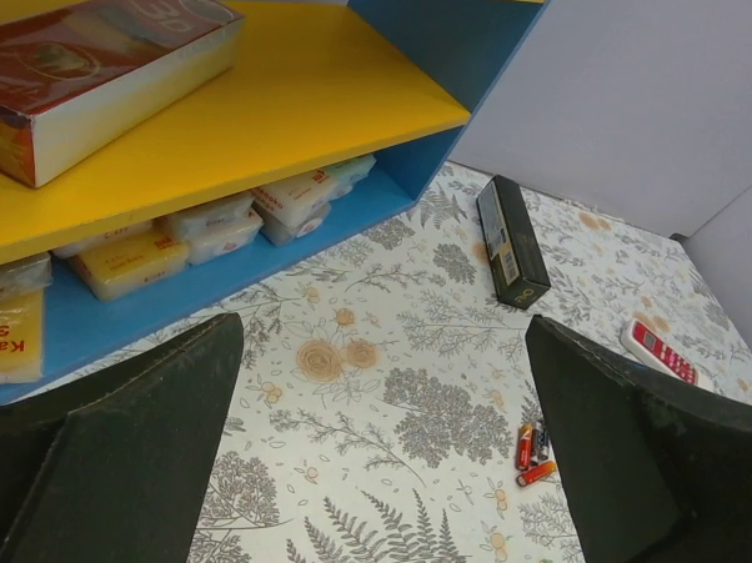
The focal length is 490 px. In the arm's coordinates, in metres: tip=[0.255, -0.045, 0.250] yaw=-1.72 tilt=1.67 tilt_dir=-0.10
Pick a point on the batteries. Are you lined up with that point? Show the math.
Batteries: at (534, 452)
Spot straight below the gripper: (217, 543)
Error right in the image ≈ 0.253 m
Error up in the image ≈ 0.108 m
Image right, in the arm's axes = (cos(yaw), sin(yaw)) = (cos(-1.72), sin(-1.72)) = (-0.149, -0.989)
Image up, in the arm's axes = (-sin(yaw), cos(yaw)) = (0.989, -0.149)
Move = error right * image right + error up * image up = 0.253 * (-0.149, -0.989) + 0.108 * (0.989, -0.149) = (0.069, -0.266) m
Goal = tip + move = (0.255, -0.045) + (0.069, -0.266) = (0.324, -0.311) m
Distance to move = sqrt(0.069^2 + (-0.266)^2) = 0.275 m
Lined up (within 0.02 m)? 0.275 >= 0.02, so no
